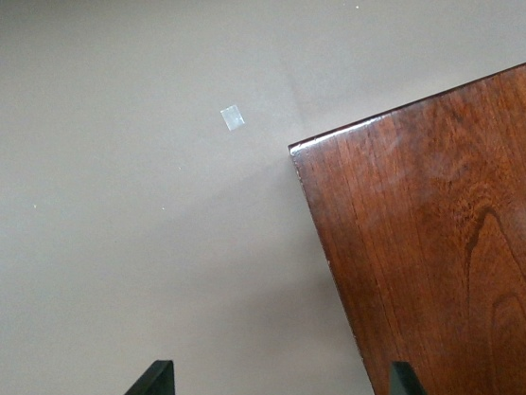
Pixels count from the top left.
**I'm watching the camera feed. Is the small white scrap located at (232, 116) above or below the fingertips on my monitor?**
Above.

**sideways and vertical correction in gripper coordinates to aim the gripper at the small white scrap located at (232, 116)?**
Left by 3.7 inches; up by 7.6 inches.

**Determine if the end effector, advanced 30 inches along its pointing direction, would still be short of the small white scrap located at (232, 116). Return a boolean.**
False

